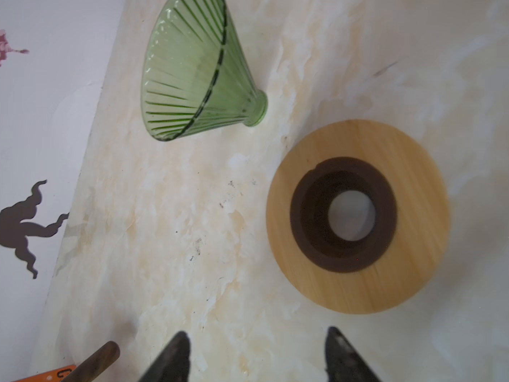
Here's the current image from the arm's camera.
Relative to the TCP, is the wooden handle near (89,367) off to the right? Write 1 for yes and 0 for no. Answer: 0
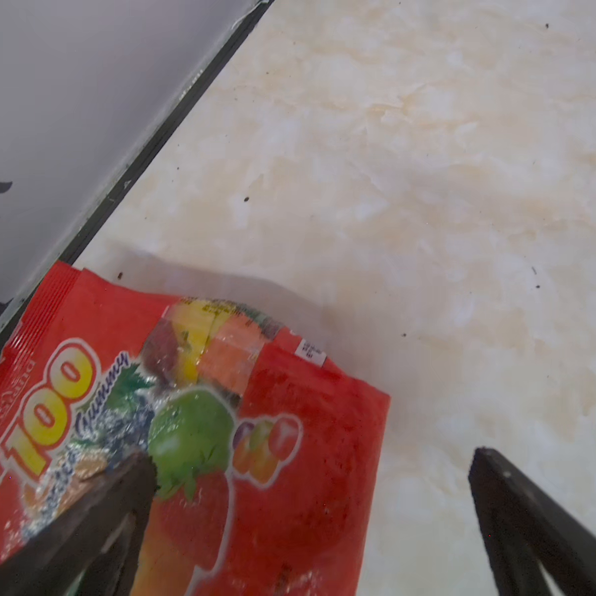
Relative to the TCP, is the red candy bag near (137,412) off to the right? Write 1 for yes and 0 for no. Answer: 0
